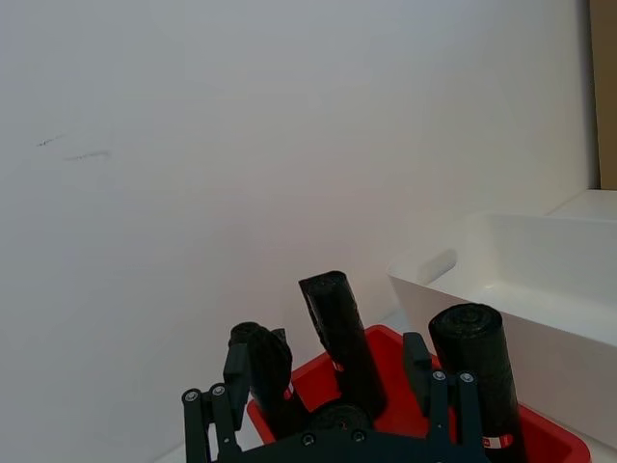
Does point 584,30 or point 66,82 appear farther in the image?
point 584,30

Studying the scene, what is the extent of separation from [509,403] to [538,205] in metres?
0.579

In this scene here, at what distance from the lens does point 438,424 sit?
141 mm

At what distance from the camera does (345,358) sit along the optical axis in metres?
0.382

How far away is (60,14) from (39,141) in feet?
0.396

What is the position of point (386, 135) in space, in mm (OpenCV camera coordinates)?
(108, -129, 541)

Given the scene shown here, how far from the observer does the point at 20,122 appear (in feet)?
1.161

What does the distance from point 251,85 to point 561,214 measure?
0.630 m

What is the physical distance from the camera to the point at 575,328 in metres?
0.448

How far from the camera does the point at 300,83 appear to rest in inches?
18.61

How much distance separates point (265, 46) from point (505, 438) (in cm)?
44.5

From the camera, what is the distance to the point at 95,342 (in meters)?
0.405

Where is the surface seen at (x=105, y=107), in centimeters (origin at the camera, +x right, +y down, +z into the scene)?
(-20.8, -12.1, 38.3)

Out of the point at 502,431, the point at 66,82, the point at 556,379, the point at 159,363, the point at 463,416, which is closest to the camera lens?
the point at 463,416

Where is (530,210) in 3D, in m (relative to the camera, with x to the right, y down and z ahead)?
(0.418, -0.029, 0.714)

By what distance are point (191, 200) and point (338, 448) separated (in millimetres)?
361

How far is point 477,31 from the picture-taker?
1.898ft

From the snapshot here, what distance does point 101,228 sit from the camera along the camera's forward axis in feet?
1.297

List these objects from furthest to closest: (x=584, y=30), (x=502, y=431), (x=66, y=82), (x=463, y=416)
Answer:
(x=584, y=30) > (x=66, y=82) > (x=502, y=431) > (x=463, y=416)

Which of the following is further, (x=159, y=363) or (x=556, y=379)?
(x=159, y=363)

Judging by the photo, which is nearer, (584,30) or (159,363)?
(159,363)

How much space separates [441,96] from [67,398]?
2.027 feet

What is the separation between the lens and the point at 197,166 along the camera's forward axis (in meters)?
0.431
